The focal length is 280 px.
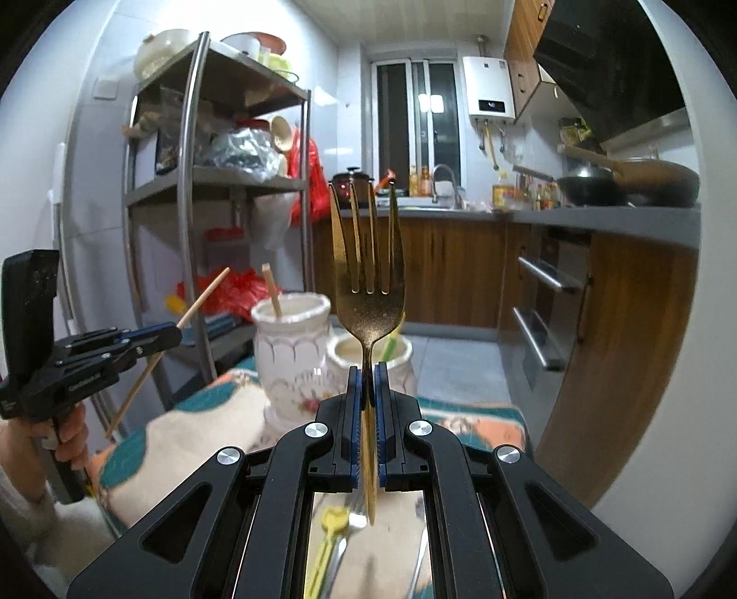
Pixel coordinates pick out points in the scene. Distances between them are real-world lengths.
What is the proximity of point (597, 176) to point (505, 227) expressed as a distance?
28.92 inches

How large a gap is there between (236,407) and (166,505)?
0.340m

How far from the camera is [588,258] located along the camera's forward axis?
47.1 centimetres

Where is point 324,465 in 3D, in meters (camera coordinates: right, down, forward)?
(-0.012, 0.045, 0.070)

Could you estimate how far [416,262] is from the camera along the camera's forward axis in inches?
65.03

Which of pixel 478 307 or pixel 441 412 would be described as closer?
pixel 441 412

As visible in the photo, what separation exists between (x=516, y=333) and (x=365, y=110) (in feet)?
6.560

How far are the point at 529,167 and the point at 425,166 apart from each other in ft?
2.751

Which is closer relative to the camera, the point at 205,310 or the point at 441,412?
the point at 441,412

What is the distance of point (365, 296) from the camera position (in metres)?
0.123

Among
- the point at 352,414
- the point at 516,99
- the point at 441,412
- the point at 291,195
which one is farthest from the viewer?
the point at 516,99

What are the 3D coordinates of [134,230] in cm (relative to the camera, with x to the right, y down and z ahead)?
(-73.6, -23.3, 64.2)

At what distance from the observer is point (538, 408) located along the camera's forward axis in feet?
2.301

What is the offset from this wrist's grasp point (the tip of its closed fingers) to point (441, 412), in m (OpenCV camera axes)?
(0.090, 0.101, 0.205)

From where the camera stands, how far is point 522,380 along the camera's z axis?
944mm

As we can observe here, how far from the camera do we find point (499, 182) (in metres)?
1.756

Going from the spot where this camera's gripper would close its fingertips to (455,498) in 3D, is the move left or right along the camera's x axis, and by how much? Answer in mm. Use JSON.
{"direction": "right", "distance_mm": 19}

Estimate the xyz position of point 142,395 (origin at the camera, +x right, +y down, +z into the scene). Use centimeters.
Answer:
(-77.7, 31.2, 70.3)

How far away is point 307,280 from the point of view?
42.68 inches

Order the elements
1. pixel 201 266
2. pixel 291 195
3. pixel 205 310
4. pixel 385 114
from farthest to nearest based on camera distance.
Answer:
pixel 385 114, pixel 291 195, pixel 201 266, pixel 205 310

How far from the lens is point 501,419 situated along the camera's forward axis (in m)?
0.312

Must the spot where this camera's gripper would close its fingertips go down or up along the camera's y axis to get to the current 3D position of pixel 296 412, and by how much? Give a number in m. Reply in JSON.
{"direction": "down", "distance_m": 0.075}

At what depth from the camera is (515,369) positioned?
1.094m

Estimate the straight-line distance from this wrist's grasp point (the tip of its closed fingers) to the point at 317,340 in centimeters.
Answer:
14.5

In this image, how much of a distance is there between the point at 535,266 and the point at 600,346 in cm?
45.0

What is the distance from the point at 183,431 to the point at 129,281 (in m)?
0.667
